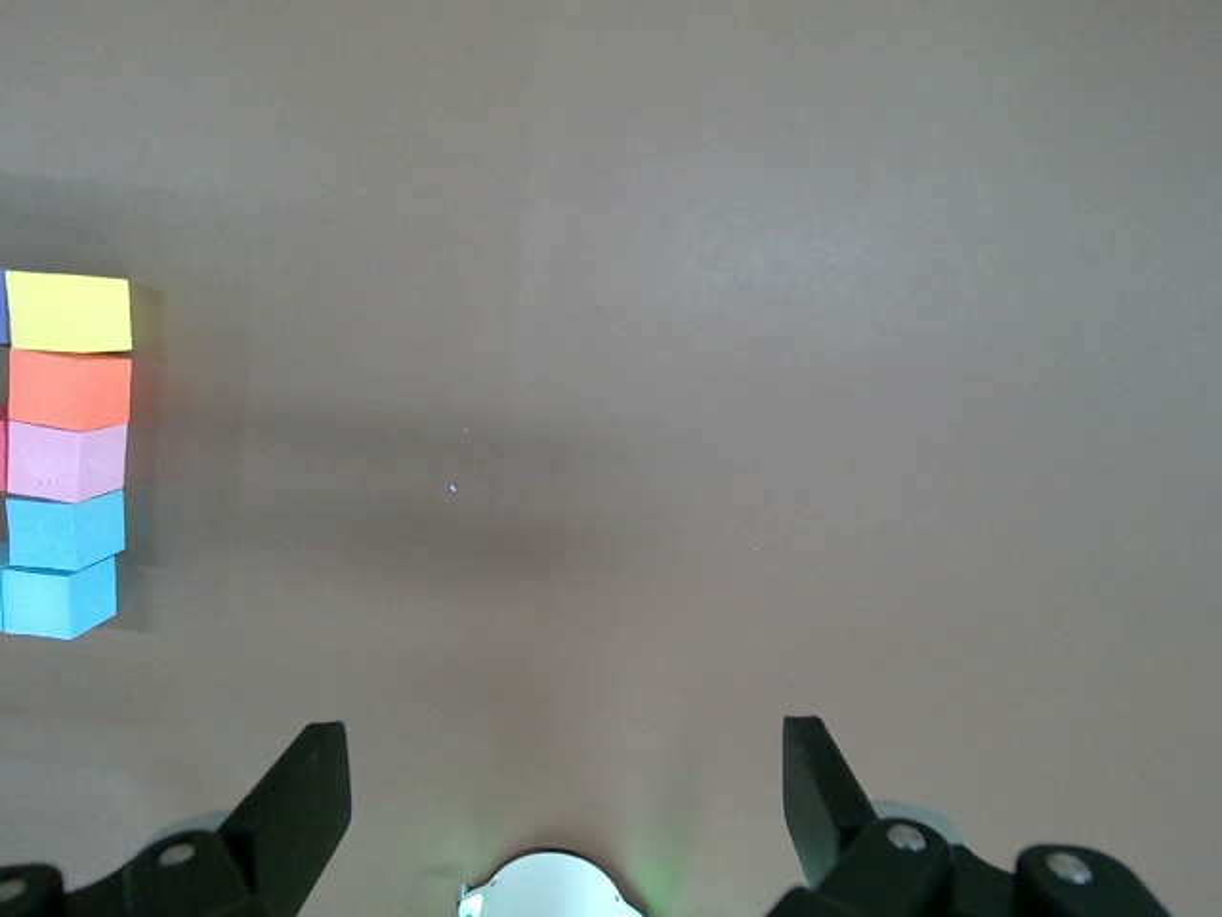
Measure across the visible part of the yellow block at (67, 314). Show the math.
True span ~ 6.1 cm
Edge pixels: (67, 276), (67, 352)
Span in pixels = 352 - 276 = 76 px
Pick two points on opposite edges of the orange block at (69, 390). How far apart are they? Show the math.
True span ~ 6.2 cm
Edge pixels: (67, 428), (71, 354)
Span in pixels = sqrt((71 - 67)**2 + (428 - 354)**2) = 74 px
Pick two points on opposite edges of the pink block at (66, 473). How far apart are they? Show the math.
True span ~ 5.9 cm
Edge pixels: (66, 501), (67, 432)
Span in pixels = sqrt((67 - 66)**2 + (501 - 432)**2) = 69 px
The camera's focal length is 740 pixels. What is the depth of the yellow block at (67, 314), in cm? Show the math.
Distance from the camera = focal length * true span / span in pixels = 740 * 6.1 / 76 = 59.4 cm
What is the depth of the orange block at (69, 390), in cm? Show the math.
Distance from the camera = focal length * true span / span in pixels = 740 * 6.2 / 74 = 62.0 cm
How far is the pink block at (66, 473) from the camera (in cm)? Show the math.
Distance from the camera = focal length * true span / span in pixels = 740 * 5.9 / 69 = 63.3 cm
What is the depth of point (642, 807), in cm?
73.0
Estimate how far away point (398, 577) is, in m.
0.69
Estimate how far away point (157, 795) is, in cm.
75.0
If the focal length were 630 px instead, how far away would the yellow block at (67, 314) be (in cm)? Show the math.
Distance from the camera = focal length * true span / span in pixels = 630 * 6.1 / 76 = 50.6 cm
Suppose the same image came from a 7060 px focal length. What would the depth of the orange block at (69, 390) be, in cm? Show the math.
Distance from the camera = focal length * true span / span in pixels = 7060 * 6.2 / 74 = 591.5 cm
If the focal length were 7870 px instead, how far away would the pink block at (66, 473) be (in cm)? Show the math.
Distance from the camera = focal length * true span / span in pixels = 7870 * 5.9 / 69 = 672.9 cm
